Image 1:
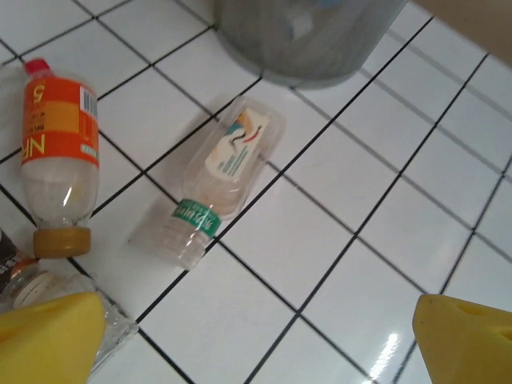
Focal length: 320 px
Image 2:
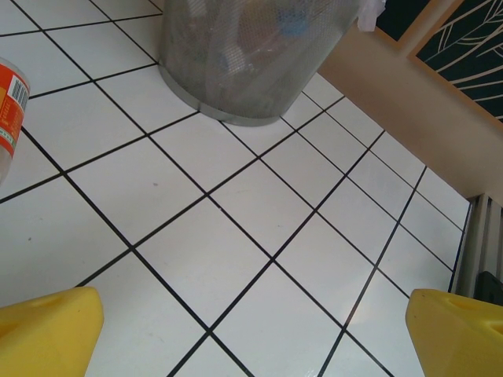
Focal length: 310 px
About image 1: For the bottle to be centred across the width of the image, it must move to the right.
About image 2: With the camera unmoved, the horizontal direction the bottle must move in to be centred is right.
